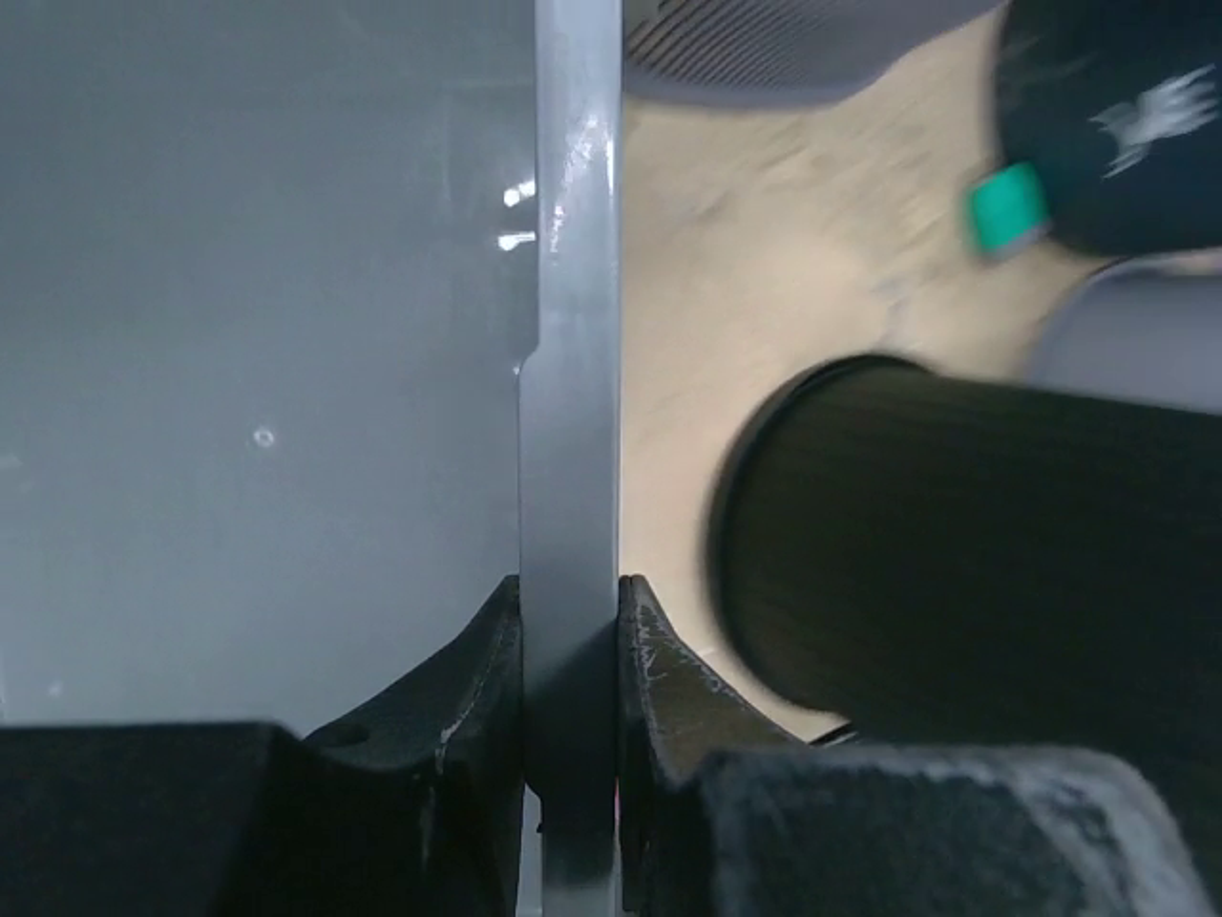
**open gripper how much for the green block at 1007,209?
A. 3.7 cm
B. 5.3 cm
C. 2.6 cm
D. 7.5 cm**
B

